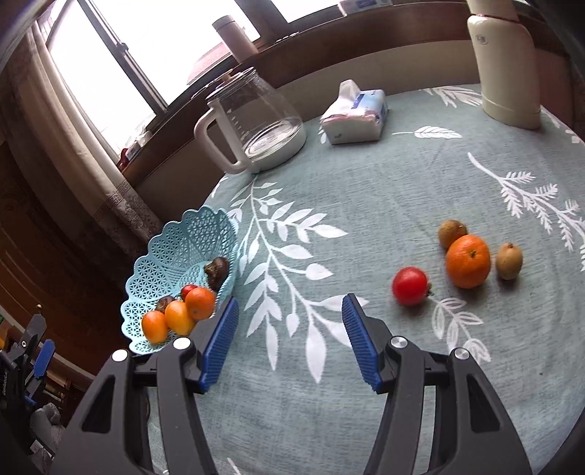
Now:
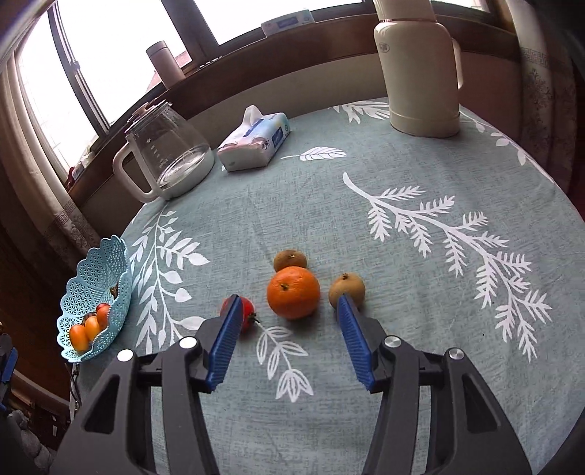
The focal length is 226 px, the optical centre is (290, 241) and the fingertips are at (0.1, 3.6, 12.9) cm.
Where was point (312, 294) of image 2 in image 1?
[488, 261]
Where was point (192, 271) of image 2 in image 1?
[326, 244]
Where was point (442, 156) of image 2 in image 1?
[538, 147]
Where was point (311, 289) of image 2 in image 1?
[488, 256]
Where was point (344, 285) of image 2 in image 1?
[511, 253]
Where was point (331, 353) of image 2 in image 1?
[501, 319]
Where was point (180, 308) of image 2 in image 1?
[317, 287]
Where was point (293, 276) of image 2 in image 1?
[476, 243]
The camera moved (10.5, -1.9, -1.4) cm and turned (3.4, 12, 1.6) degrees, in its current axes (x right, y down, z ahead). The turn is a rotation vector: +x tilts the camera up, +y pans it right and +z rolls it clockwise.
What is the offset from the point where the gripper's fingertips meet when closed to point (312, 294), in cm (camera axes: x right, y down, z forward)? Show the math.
In image 1: (488, 261)
Lens distortion: too large to triangulate
Depth: about 15.6 cm
Right of the camera = (x - centre x) * depth / focal length = (312 - 290) * 15.6 / 226 = 1.5 cm
Down from the camera = (y - centre y) * depth / focal length = (294 - 241) * 15.6 / 226 = 3.7 cm
Offset = (right, down, depth) - fingertips = (1.5, 3.7, 15.6) - (0.1, 3.6, 12.9) = (1.4, 0.1, 2.7) cm
Is that point where the fingertips would close? no
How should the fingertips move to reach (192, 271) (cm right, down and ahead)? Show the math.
In image 1: (326, 244)
Lens distortion: too large to triangulate
Depth: about 25.0 cm
Right of the camera: about -11.7 cm
Down from the camera: about 3.6 cm
Offset = (right, down, depth) - fingertips = (-11.7, 3.6, 25.0) - (0.1, 3.6, 12.9) = (-11.8, 0.0, 12.1) cm
Is that point where the fingertips would close? no
